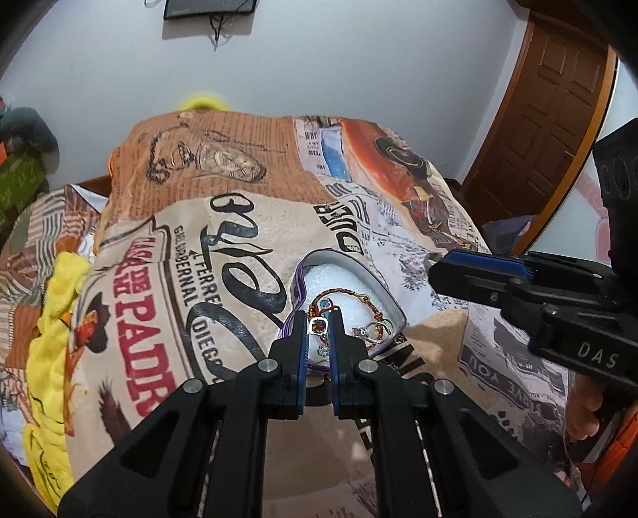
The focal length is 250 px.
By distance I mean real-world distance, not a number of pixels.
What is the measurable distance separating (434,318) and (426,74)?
1602mm

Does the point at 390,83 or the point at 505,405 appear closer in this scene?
the point at 505,405

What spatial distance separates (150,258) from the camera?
20.5 cm

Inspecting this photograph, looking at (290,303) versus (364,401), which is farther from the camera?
(290,303)

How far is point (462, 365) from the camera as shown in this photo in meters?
0.173

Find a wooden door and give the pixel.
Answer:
(558, 99)

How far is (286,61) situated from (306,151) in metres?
0.778

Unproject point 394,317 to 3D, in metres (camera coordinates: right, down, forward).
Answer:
(0.063, 0.051, 0.195)

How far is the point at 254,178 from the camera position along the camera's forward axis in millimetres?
386

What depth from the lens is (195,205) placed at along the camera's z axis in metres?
0.278

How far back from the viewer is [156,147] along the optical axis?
12.53 inches

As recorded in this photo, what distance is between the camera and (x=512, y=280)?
8.4 cm

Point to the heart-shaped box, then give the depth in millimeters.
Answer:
(382, 293), 206 millimeters

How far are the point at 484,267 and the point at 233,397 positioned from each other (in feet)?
0.396

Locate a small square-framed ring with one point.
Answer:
(318, 325)

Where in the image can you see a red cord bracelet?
(359,297)

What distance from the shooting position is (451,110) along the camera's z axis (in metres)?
1.365

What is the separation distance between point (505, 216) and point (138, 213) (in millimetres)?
2143

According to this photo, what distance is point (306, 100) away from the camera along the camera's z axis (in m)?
1.094

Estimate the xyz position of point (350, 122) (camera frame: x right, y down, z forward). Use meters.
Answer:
(0.084, -0.370, 0.600)

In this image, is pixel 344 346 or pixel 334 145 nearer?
pixel 344 346
